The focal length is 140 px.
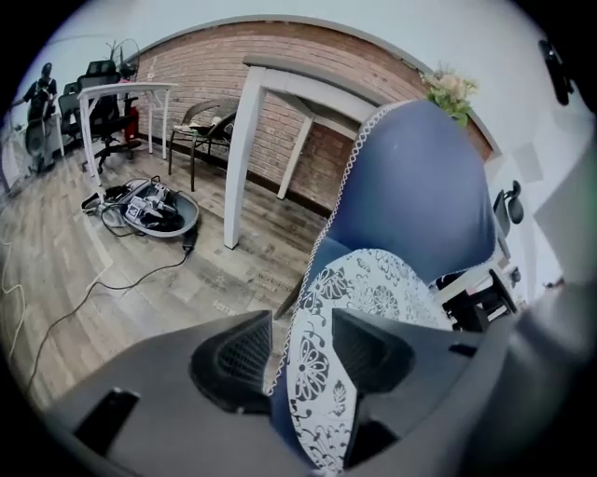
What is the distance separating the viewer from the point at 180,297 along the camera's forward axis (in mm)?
606

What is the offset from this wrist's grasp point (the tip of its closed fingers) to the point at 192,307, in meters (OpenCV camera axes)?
(-0.590, 0.317, 0.495)

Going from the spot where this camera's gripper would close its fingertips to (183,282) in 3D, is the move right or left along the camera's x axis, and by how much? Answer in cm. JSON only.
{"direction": "left", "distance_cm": 68.2}

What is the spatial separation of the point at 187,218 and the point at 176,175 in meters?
0.576

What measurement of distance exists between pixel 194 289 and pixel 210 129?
1.147 m

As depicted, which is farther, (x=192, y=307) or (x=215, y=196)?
(x=215, y=196)

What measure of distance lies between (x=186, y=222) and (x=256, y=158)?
779 millimetres

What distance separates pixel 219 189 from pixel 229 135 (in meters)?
0.484

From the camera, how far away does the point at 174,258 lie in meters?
0.686

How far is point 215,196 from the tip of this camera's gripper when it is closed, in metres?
1.288

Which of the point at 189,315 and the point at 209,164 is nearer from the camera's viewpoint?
the point at 189,315

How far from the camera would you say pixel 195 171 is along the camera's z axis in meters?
1.108

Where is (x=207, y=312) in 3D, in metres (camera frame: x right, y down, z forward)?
(-0.471, 0.371, 0.589)

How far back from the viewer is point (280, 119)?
848mm

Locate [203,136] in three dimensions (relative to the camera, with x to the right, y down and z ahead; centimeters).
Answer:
(-73.8, -78.5, 80.4)

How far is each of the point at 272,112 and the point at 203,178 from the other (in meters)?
0.848

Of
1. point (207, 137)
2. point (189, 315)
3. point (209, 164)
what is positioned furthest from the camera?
point (209, 164)

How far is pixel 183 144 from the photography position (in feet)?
3.730

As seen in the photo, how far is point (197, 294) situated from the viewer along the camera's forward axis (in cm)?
64.4

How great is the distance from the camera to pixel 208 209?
3.199 ft

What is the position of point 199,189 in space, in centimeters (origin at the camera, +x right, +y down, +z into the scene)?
(-87.6, -43.0, 102.5)

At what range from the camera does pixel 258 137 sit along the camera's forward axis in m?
0.984

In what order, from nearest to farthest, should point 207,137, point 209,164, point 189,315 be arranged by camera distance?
1. point 189,315
2. point 207,137
3. point 209,164

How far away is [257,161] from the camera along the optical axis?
3.727 feet

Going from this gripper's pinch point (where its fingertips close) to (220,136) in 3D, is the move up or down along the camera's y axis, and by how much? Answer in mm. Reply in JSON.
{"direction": "up", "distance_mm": 887}

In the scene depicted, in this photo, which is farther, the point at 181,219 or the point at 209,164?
the point at 209,164

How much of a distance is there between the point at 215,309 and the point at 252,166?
1182 millimetres
